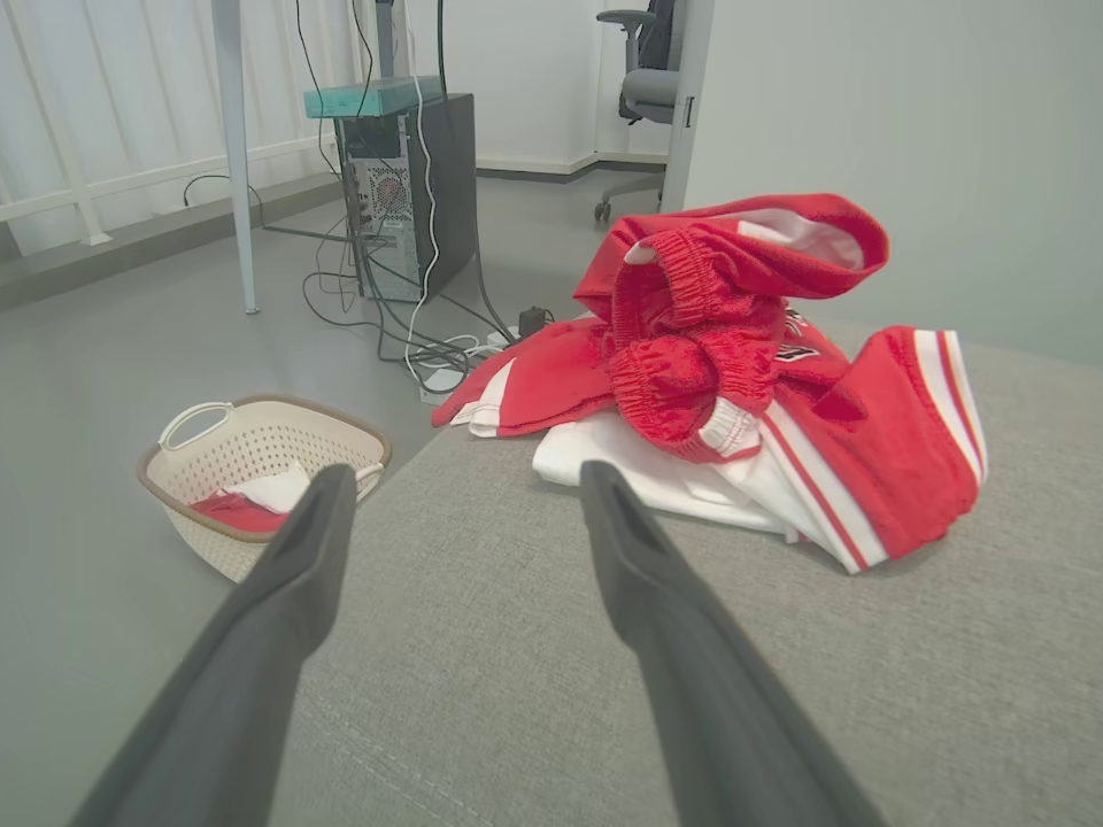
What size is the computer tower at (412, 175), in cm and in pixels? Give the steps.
Actual span ~ 40.9 cm
Edges: (404, 111), (426, 283)
Span in pixels = sqrt((426 - 404)**2 + (283 - 111)**2) = 173 px
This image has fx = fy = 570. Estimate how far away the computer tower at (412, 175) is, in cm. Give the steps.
Distance = focal length * actual span / span in pixels = 570 * 40.9 / 173 = 134.8 cm
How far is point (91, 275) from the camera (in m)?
1.791
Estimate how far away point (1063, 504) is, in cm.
25.8
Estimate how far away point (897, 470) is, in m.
0.229
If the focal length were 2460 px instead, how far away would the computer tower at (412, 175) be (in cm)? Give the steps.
Distance = focal length * actual span / span in pixels = 2460 * 40.9 / 173 = 581.6 cm
